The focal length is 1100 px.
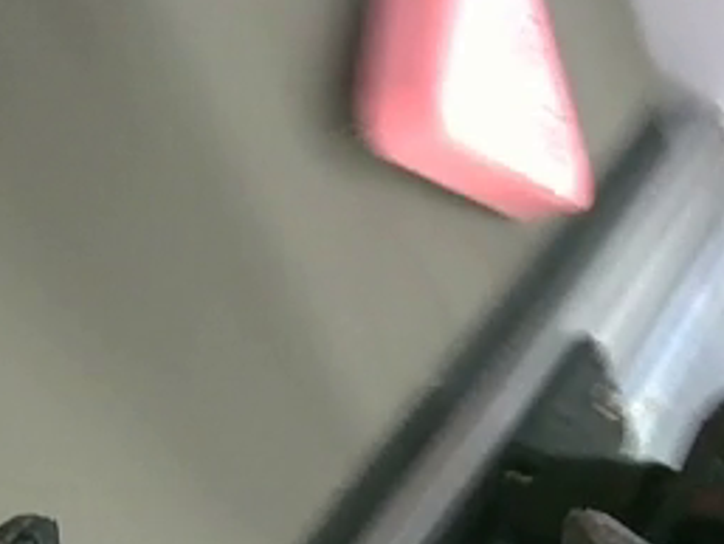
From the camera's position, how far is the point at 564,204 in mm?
472

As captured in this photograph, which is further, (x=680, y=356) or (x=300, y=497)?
(x=680, y=356)

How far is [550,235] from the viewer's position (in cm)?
53.1

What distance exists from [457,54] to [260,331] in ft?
0.389

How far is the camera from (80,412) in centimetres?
31.4

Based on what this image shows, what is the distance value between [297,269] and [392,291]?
55mm

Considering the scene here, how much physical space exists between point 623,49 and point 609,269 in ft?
0.384

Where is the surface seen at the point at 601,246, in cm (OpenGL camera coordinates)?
(11.9, 1.1, -56.5)

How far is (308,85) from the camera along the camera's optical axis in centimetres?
40.0

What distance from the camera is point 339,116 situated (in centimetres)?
41.3

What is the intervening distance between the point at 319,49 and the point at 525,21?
9.2cm

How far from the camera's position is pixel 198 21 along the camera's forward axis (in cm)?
36.1

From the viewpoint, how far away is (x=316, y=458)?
1.285ft

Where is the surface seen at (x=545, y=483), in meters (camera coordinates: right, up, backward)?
(0.074, -0.087, -0.448)

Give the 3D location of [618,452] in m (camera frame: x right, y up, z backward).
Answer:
(0.126, -0.090, -0.545)

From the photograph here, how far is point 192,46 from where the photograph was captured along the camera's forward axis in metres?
0.358

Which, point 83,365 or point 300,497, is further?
point 300,497

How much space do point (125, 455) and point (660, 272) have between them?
14.37 inches

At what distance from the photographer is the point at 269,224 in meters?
0.380

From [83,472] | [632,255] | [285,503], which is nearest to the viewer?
[83,472]

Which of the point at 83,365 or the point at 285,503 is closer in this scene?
the point at 83,365

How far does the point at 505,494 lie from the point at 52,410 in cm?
21.7

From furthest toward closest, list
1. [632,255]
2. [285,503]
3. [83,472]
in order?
[632,255], [285,503], [83,472]
